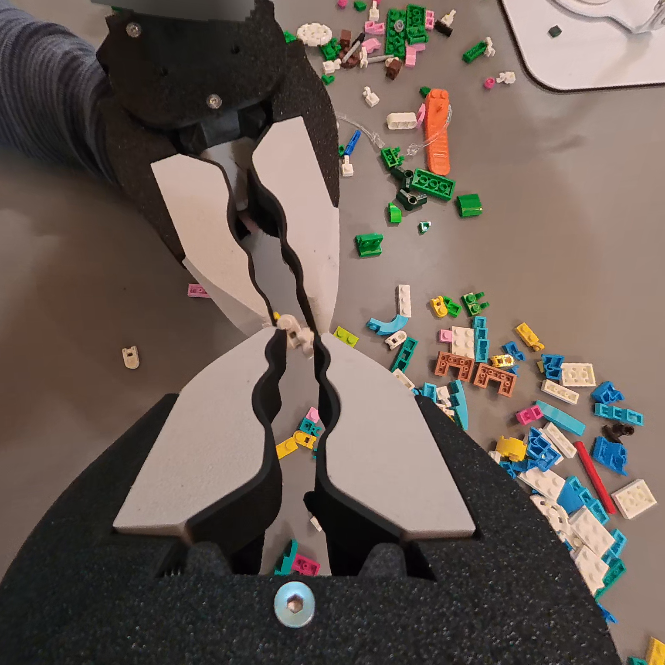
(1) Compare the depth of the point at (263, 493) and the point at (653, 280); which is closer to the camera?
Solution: the point at (263, 493)
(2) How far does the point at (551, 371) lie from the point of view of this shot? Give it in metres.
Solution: around 0.254 m
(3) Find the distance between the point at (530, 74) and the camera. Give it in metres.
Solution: around 0.345 m
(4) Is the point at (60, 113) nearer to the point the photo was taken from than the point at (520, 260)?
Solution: yep
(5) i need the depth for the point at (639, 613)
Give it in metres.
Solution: around 0.222 m
